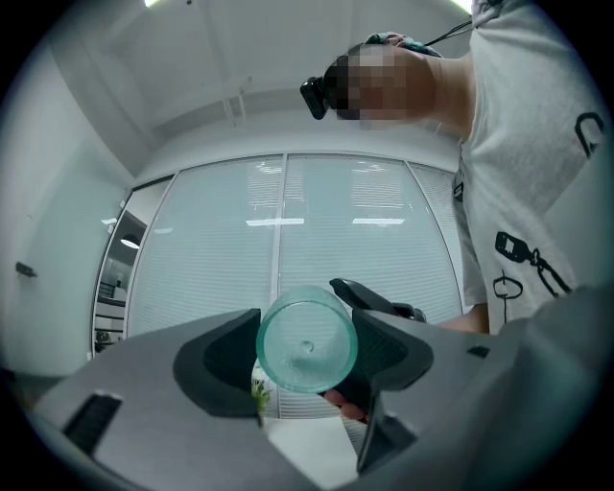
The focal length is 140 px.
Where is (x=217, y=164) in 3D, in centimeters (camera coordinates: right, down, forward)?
(-78.8, -71.2, 108.7)

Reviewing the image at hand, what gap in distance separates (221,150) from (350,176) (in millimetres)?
1226

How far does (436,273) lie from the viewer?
0.678 metres

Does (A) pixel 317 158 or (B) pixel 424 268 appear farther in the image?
(A) pixel 317 158

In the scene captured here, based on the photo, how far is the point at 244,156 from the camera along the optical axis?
3.499 feet

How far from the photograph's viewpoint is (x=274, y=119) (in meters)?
1.371

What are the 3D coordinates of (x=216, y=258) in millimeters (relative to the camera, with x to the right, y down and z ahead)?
(-499, 83, 737)

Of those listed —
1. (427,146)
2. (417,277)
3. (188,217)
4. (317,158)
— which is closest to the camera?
(417,277)

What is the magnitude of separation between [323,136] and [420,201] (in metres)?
1.017

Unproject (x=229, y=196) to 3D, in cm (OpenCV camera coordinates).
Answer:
(-52.8, -33.4, 92.0)

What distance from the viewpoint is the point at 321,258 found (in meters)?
0.732

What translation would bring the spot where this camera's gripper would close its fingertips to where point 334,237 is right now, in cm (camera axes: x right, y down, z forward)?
(15.0, -8.9, 67.1)

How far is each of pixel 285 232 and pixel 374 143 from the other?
1249mm

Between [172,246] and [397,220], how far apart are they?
149.2 cm

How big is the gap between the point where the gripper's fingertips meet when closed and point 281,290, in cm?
59.6

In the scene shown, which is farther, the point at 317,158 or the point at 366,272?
the point at 317,158

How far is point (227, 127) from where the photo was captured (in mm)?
1366

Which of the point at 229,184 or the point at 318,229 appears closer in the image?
the point at 318,229

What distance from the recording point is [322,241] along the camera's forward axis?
2.535ft

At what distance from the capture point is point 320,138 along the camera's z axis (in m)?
1.159

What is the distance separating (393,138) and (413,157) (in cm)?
34.7

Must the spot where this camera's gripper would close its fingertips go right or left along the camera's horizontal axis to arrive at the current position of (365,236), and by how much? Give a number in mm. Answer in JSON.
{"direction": "right", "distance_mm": 328}

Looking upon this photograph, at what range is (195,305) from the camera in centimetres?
62.9

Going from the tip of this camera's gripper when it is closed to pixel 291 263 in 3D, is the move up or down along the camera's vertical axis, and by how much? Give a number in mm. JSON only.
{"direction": "down", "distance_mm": 45}

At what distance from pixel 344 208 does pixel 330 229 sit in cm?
18.1

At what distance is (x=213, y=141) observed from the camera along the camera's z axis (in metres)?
1.234

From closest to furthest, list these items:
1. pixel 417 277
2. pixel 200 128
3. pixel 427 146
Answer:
pixel 417 277, pixel 427 146, pixel 200 128
